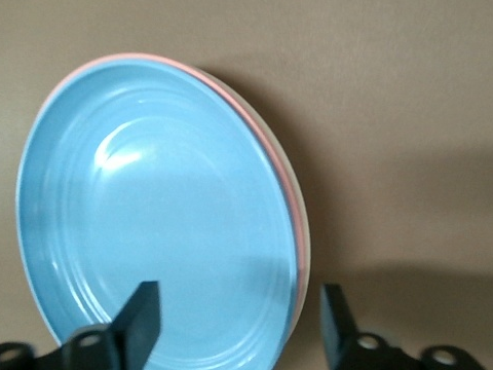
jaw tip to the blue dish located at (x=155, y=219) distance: 11 cm
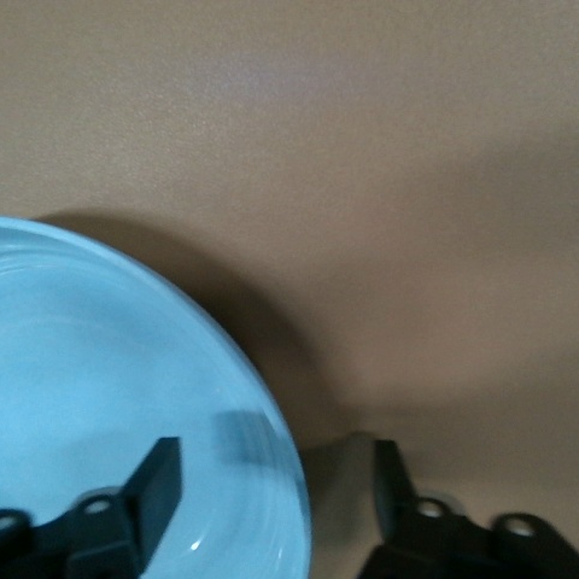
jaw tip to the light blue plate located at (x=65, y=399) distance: 9 cm
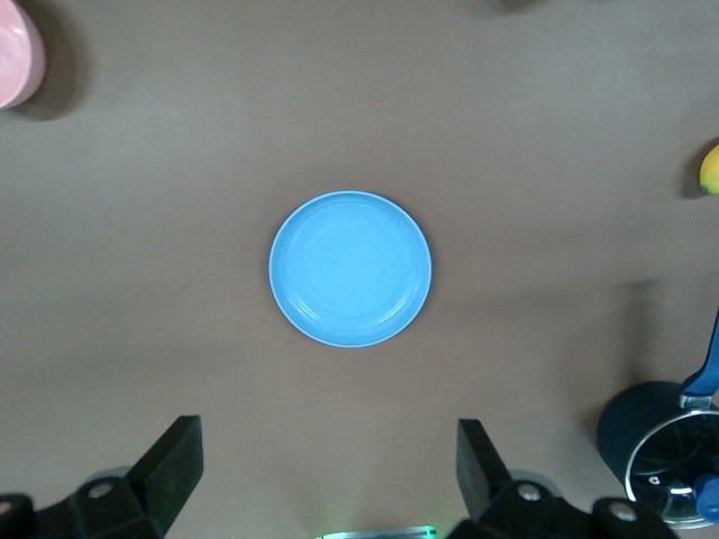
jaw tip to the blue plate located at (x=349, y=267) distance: 39 cm
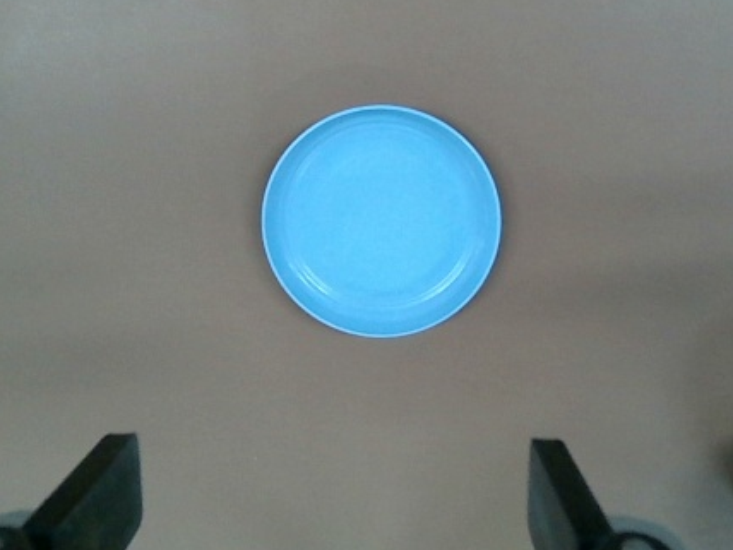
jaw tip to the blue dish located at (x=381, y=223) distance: 41 cm
